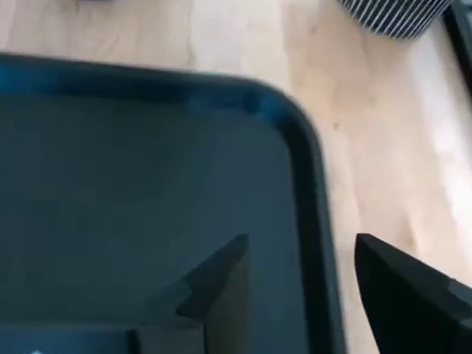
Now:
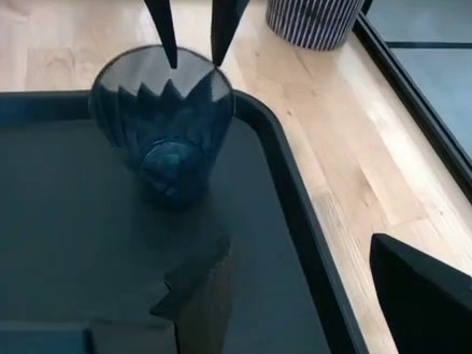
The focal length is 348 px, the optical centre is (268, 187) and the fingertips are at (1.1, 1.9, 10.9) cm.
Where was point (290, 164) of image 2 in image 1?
[319, 189]
